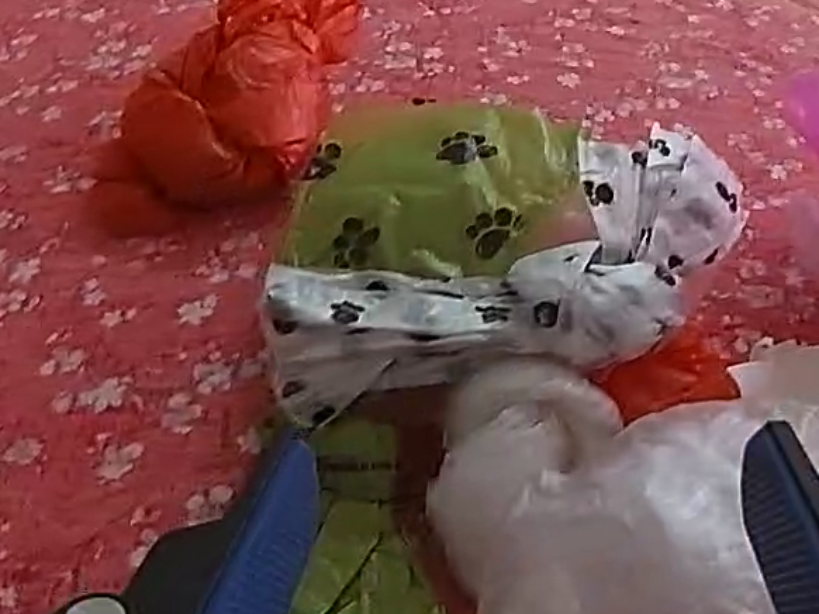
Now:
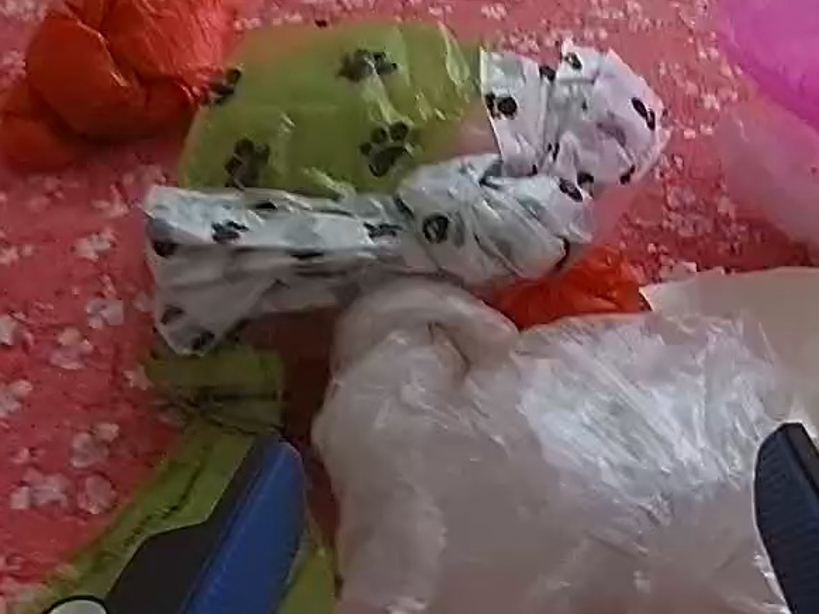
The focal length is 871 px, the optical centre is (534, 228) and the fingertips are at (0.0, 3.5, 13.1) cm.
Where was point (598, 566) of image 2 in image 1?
out of view
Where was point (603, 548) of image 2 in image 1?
out of view
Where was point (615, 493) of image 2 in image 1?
[728, 567]
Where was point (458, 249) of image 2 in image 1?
[565, 334]
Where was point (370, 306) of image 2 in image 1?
[482, 384]
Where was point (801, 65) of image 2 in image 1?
out of view
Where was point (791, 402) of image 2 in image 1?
out of view
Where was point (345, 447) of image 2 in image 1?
[467, 520]
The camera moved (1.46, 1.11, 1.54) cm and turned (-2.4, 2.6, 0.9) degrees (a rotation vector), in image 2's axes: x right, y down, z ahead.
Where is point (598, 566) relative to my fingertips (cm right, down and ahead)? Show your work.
Match in image 1: out of view, so can't triangulate
Depth ≈ 12.3 cm
Right of the camera ≈ 1.0 cm
Down from the camera ≈ 5.0 cm
Offset = (right, down, depth) - fingertips = (1.0, 5.0, 12.3) - (0.0, 3.5, 13.1) = (1.0, 1.5, -0.8) cm
Would the fingertips close on that exact spot? maybe
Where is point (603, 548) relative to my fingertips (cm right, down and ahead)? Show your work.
Match in image 1: out of view, so can't triangulate
Depth ≈ 12.3 cm
Right of the camera ≈ 1.0 cm
Down from the camera ≈ 4.8 cm
Offset = (right, down, depth) - fingertips = (1.0, 4.8, 12.3) - (0.0, 3.5, 13.1) = (1.0, 1.3, -0.8) cm
Would the fingertips close on that exact spot? maybe
